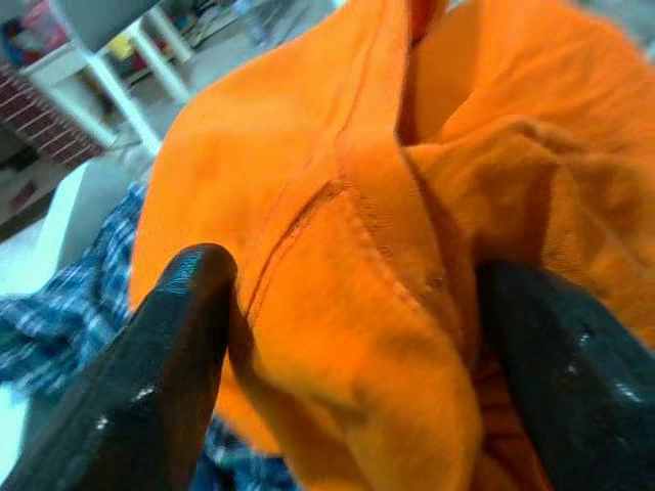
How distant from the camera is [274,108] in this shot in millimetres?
135

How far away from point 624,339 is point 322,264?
0.159 ft

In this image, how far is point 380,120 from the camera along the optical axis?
0.322 feet

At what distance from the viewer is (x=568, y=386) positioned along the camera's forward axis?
6.4cm

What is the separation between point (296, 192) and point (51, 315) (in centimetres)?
19.4

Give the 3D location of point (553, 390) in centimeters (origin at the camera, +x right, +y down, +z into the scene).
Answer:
(3.6, 2.4, 6.8)

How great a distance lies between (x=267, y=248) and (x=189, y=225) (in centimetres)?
6.3

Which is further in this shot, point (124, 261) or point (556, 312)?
point (124, 261)

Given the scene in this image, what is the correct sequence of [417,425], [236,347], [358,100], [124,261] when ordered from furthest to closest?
[124,261], [358,100], [236,347], [417,425]

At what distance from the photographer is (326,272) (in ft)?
0.233

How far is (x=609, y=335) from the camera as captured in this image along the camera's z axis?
0.063m

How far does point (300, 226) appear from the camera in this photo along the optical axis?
2.95 inches

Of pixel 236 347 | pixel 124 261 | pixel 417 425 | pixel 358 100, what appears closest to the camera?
pixel 417 425

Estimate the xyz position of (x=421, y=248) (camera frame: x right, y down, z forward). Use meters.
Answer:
(0.016, 0.000, 0.072)

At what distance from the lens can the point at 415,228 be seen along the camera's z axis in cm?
7.3

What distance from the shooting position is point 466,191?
0.084m

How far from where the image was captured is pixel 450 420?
0.060m

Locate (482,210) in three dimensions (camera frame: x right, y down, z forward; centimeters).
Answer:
(3.2, -0.7, 8.6)

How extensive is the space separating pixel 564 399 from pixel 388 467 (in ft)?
0.098

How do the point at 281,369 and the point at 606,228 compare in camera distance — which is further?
the point at 606,228

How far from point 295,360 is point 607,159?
0.300ft

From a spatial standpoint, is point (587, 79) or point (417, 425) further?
point (587, 79)

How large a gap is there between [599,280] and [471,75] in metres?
0.068
